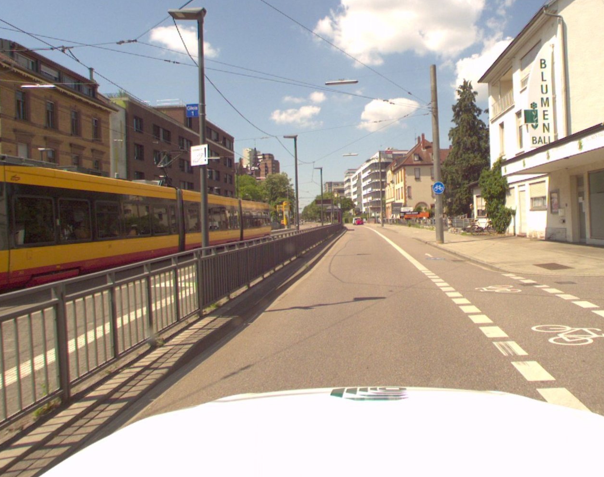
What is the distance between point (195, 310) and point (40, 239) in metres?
10.0

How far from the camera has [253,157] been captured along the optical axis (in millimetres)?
51376

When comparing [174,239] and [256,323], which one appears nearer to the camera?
[256,323]

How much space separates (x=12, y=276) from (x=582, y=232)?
1902cm

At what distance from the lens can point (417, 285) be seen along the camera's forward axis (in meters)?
9.78

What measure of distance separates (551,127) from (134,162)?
42.7 meters

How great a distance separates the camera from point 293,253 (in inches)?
635

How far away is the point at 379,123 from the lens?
23.1 meters

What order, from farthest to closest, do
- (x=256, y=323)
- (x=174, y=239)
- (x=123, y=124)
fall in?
(x=123, y=124) → (x=174, y=239) → (x=256, y=323)

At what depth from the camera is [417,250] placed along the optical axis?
20.8 m

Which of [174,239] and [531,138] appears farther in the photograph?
[174,239]

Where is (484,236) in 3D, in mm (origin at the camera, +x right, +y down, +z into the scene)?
(10836, -78, 26291)

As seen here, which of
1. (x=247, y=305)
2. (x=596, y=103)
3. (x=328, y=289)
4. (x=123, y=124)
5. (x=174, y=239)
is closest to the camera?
(x=247, y=305)

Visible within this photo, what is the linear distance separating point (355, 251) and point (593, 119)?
38.3 ft

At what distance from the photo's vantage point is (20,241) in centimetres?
1296

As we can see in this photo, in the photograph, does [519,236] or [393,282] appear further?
[519,236]

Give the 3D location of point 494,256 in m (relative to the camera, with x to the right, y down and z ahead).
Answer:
(6.55, 0.61, 15.04)

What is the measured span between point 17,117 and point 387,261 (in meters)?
30.6

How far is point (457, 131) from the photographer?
48317 millimetres

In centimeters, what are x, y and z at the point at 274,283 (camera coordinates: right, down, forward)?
(-53, 95, 1028)

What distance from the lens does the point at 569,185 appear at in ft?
58.1

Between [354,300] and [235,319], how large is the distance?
2411 mm

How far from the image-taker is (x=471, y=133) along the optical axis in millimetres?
47323
